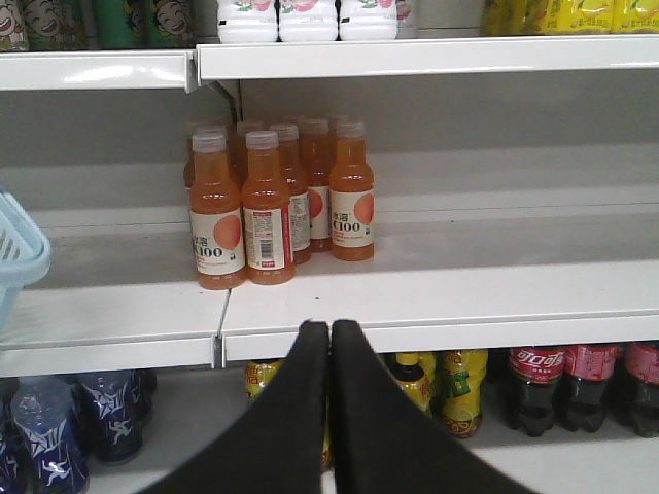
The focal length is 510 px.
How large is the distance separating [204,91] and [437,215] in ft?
1.454

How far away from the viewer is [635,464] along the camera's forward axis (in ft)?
2.486

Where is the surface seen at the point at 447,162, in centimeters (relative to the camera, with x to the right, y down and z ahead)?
(20.7, -11.9, 87.4)

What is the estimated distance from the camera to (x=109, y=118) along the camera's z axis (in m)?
0.814

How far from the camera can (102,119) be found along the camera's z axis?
32.02 inches

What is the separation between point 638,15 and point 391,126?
376 mm

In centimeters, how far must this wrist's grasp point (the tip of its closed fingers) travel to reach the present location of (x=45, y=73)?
44.7

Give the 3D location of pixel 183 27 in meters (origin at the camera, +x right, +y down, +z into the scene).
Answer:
(-0.196, -0.281, 0.706)

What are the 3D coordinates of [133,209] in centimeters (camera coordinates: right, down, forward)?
(-32.5, -3.7, 86.3)

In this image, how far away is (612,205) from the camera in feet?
2.988

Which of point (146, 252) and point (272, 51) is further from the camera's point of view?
point (146, 252)

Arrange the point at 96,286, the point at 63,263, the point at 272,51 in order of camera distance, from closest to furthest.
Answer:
the point at 272,51 → the point at 96,286 → the point at 63,263

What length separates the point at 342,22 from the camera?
549 mm

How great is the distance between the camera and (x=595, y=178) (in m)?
0.896

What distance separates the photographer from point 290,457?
6.6 centimetres

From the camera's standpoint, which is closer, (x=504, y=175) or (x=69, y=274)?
(x=69, y=274)

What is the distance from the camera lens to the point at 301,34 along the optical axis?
54.2cm

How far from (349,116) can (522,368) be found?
1.575 feet

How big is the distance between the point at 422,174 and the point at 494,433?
0.439 metres

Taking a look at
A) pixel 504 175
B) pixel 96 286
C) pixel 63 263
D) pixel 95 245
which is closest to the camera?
pixel 96 286

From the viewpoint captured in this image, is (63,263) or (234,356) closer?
(234,356)

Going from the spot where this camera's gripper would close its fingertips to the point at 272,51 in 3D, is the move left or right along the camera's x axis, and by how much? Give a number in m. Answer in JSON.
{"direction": "left", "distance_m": 0.049}

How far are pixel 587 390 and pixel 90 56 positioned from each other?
800 mm

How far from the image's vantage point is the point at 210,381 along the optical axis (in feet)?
3.171

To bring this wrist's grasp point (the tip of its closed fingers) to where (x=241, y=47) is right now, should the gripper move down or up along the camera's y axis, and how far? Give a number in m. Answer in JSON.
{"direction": "up", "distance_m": 0.194}

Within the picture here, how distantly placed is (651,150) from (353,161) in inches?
21.78

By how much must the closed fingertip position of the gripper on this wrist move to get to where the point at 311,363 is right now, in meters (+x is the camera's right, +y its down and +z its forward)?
(-0.003, -0.006, -0.026)
